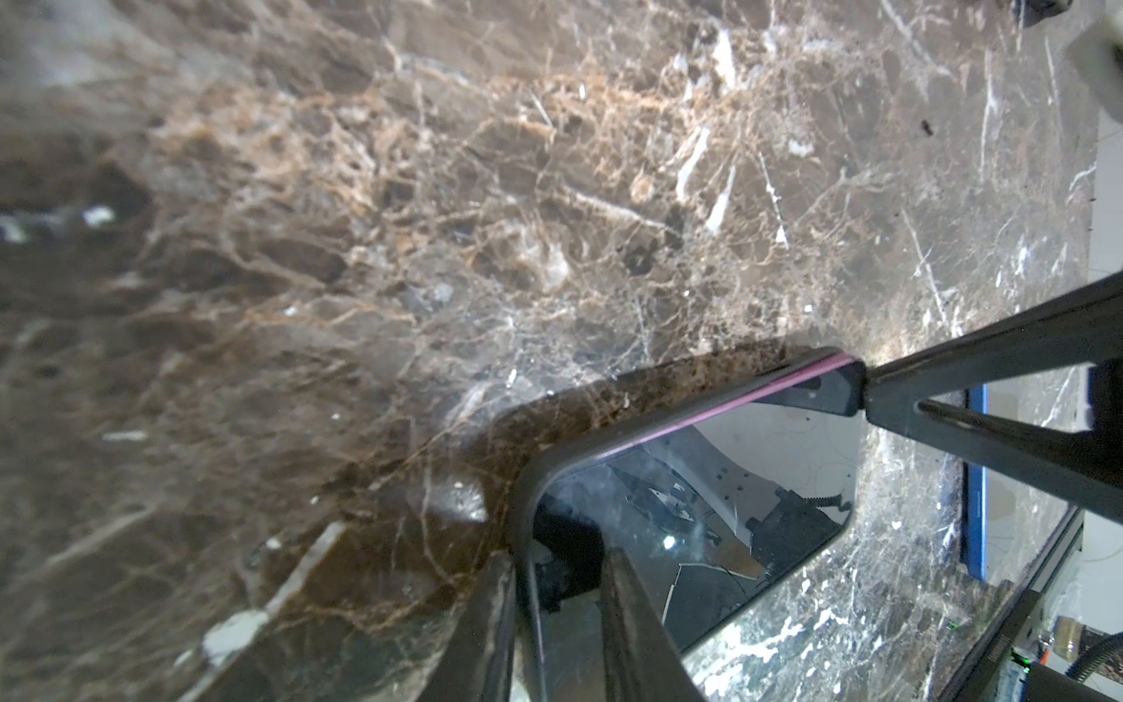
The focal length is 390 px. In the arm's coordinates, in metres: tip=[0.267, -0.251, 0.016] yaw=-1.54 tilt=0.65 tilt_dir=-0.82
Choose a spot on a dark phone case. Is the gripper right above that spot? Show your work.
Dark phone case: at (527, 486)
Going straight down, the gripper lands at: (552, 578)
Error right in the picture: about -0.008 m
Error up in the picture: about 0.023 m
Picture right, in the arm's axes = (cos(yaw), sin(yaw)) = (cos(-1.54), sin(-1.54)) = (0.031, -1.000)
Picture up, in the arm's axes = (-sin(yaw), cos(yaw)) = (1.000, 0.031)
Move = error right * picture right + error up * picture up = -0.008 * (0.031, -1.000) + 0.023 * (1.000, 0.031) = (0.023, 0.009) m
Goal = tip + move = (0.267, -0.251) + (0.023, 0.009) = (0.290, -0.242) m
Distance to move = sqrt(0.023^2 + 0.009^2) = 0.025 m
Lined up (within 0.02 m)? 0.025 >= 0.02, so no
